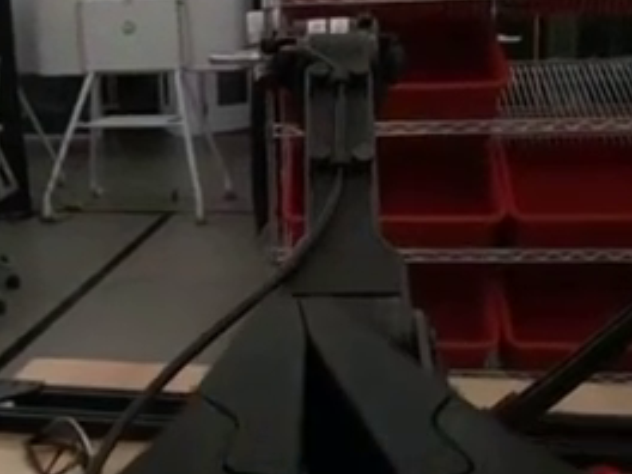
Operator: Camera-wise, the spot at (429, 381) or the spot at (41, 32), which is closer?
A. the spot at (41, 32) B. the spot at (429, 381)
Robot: B
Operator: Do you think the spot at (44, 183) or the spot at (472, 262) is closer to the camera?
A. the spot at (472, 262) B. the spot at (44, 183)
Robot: A
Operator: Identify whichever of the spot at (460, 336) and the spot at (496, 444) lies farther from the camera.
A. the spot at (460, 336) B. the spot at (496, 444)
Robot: A
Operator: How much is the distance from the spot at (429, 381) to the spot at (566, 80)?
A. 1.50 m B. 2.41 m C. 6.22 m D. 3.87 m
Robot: B
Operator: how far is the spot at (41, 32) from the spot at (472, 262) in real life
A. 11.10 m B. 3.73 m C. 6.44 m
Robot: B
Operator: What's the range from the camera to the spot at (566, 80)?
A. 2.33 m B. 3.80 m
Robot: A
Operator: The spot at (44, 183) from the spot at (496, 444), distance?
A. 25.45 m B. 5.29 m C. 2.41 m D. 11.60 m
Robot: B
